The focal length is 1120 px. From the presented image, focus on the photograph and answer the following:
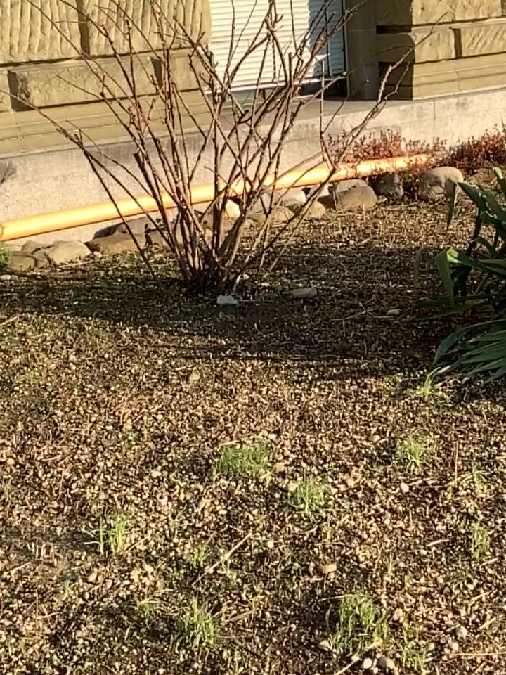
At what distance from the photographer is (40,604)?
2812mm

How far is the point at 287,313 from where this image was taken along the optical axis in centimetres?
483

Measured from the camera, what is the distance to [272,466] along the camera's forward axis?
3460 millimetres

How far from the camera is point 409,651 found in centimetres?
256

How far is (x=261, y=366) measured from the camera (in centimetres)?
427

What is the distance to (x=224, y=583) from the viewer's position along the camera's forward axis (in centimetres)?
286

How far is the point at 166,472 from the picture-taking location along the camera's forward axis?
3.46 metres

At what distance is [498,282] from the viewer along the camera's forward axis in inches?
176

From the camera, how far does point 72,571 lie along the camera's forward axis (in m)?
2.94
